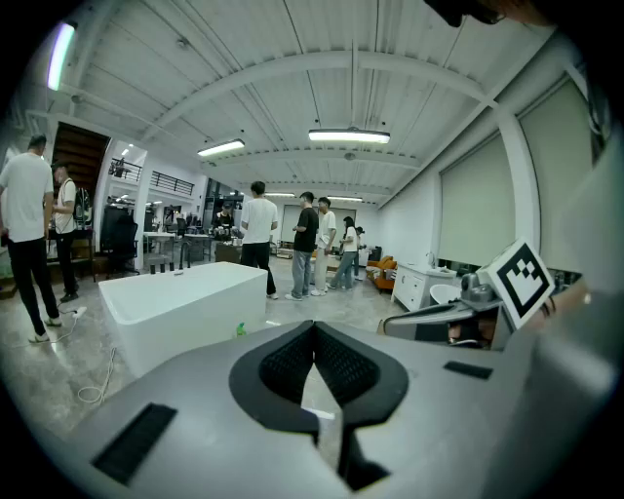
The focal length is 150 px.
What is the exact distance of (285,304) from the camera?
83.07 inches

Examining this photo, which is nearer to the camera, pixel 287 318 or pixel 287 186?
pixel 287 318

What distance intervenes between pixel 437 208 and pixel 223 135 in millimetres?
4311

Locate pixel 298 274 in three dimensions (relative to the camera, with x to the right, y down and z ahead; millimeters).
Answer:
(-193, 406, 2312)

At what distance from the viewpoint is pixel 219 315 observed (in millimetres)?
954

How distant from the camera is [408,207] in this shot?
10.756 ft

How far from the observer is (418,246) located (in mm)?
2626

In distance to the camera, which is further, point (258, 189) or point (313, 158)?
point (313, 158)

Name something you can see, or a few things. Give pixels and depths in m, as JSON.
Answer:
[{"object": "bottle", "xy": [241, 329], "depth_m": 1.125}]

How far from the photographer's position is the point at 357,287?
134.53 inches

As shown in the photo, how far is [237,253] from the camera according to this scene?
2396 millimetres

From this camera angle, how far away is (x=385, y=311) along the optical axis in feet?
7.11

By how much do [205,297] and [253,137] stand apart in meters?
3.08

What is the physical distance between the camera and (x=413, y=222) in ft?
9.63

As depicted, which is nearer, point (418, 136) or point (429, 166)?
point (418, 136)

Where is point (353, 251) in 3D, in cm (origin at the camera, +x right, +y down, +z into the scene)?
(87.9, 6.2, 297.4)

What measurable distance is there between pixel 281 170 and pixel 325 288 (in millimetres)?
3493

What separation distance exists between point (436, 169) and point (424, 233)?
1.25 meters
